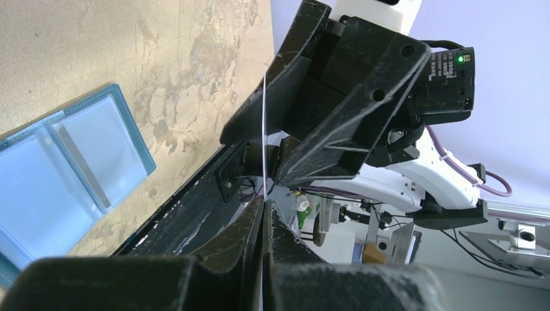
[INFO] farther of point 224,13 and point 470,94: Point 224,13.
[INFO] depth reading for point 81,107: 23.4 centimeters.
[INFO] distance camera to point 24,163: 19.5 centimeters.
